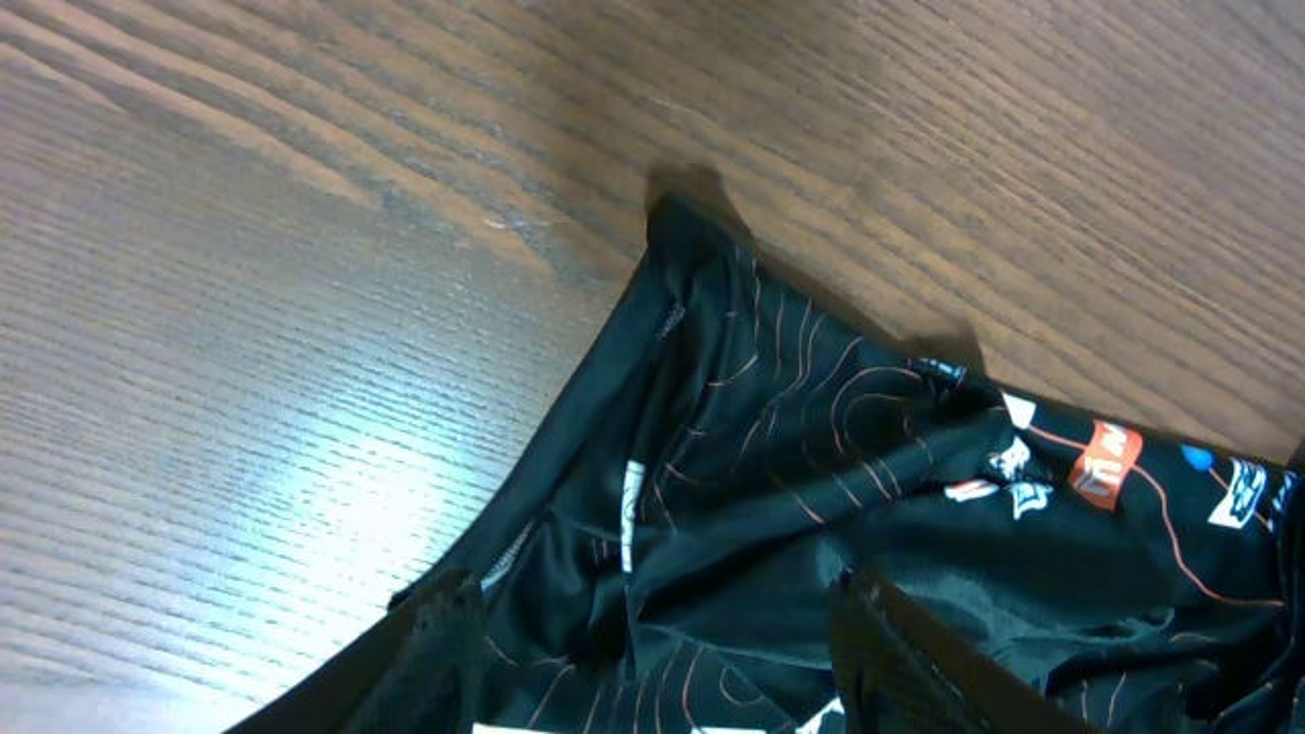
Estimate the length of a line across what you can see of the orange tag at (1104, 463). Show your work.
Actual size ~ 3.4 cm
Endpoints: (1089, 498), (1120, 427)
Apparent size = sqrt((1120 - 1089)**2 + (498 - 427)**2) = 77 px
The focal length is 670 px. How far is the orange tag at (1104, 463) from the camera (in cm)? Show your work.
Depth = focal length * actual size / apparent size = 670 * 3.4 / 77 = 29.6 cm
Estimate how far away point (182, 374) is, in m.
0.21
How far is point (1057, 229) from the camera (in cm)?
26.3
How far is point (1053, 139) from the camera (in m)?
0.26
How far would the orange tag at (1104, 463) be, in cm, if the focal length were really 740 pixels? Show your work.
Depth = focal length * actual size / apparent size = 740 * 3.4 / 77 = 32.7 cm
